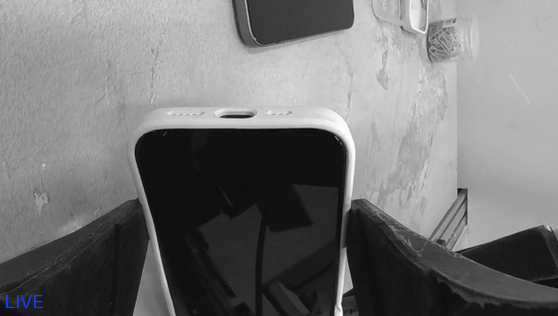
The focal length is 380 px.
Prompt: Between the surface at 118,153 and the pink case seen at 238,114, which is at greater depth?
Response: the surface at 118,153

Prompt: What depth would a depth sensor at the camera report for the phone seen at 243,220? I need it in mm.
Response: 143 mm

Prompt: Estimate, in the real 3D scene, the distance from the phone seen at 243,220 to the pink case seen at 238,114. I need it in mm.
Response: 40 mm

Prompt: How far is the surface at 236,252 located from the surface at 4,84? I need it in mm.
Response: 100 mm

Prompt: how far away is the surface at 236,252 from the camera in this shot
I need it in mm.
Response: 150 mm

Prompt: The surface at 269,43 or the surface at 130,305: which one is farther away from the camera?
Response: the surface at 269,43

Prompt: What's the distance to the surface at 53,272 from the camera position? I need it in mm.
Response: 78 mm

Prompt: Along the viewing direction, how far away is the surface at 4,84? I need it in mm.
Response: 125 mm

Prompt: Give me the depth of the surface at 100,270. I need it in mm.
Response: 99 mm

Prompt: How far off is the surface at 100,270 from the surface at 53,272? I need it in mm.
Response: 21 mm

